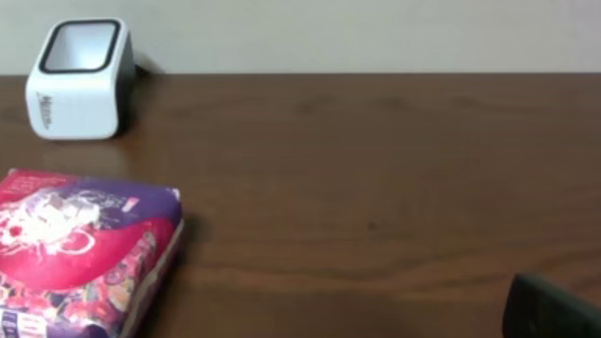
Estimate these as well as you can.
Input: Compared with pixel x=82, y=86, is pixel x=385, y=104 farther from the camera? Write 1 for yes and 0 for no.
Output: 1
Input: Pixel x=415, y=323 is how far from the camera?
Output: 303 millimetres.
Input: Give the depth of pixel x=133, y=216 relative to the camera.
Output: 289 millimetres.
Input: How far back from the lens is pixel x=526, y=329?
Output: 96 millimetres.
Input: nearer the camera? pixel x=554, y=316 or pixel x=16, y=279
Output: Pixel x=554, y=316.
